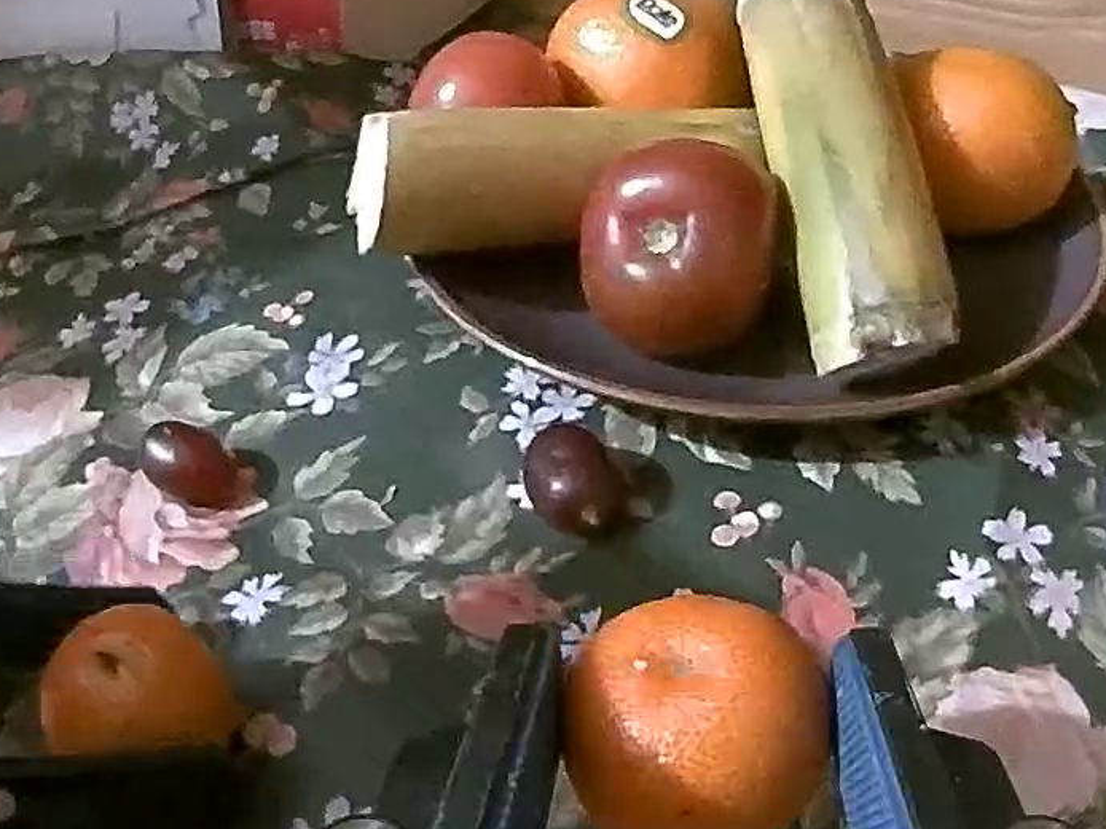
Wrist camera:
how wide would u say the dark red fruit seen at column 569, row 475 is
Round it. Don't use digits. two centimetres
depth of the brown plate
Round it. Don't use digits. twenty-five centimetres
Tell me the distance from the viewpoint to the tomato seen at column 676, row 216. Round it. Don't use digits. twenty-one centimetres
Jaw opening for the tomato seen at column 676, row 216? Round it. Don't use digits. four centimetres
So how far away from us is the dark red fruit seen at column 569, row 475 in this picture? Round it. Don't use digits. twenty centimetres
